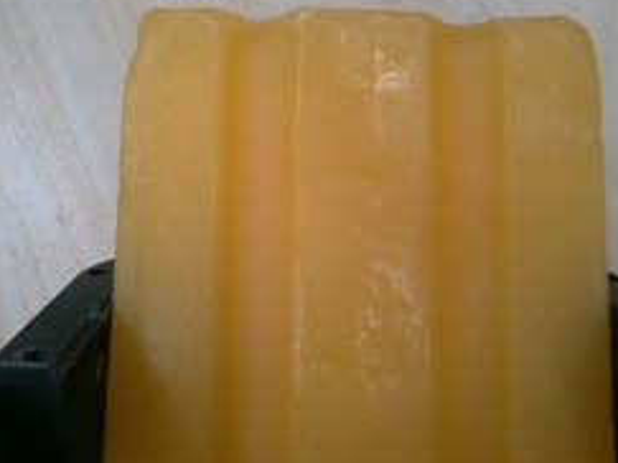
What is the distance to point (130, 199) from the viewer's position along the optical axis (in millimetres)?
77

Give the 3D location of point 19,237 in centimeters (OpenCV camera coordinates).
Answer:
(-7.4, 0.2, 13.8)

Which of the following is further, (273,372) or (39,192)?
(39,192)

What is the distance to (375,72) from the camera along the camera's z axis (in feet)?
0.259

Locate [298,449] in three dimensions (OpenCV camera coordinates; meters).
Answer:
(-0.001, 0.028, 0.071)

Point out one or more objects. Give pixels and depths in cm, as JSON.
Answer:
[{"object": "orange ridged block", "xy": [362, 286], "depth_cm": 7.4}]

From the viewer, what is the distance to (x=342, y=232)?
0.075m

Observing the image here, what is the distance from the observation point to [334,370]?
7.2 cm

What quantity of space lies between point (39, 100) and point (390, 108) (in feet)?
0.354

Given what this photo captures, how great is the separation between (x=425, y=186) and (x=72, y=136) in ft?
0.342

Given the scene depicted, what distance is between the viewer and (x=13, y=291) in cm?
13.6

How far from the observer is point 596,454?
0.074m

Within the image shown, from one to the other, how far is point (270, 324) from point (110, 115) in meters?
0.095

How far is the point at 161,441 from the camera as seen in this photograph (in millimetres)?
72

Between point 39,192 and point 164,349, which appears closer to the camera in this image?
point 164,349

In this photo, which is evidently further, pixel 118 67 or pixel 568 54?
pixel 118 67

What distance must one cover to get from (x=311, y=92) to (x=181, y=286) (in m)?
0.032

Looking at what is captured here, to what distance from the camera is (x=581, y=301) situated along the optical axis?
3.01 inches
